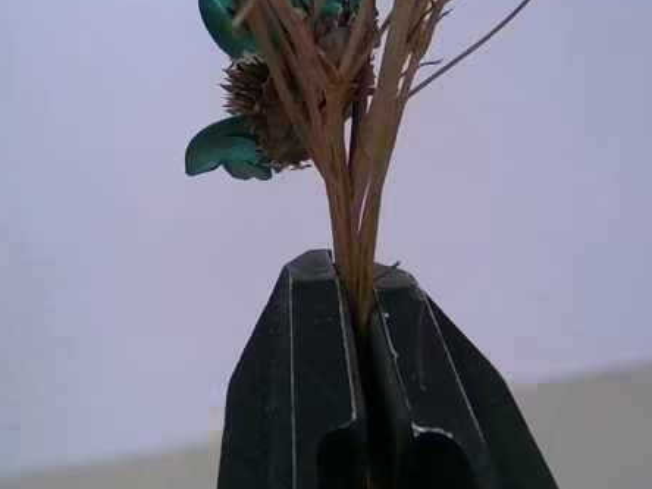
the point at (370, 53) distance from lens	0.083 m.
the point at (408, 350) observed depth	0.070 m.
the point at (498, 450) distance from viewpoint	0.062 m.
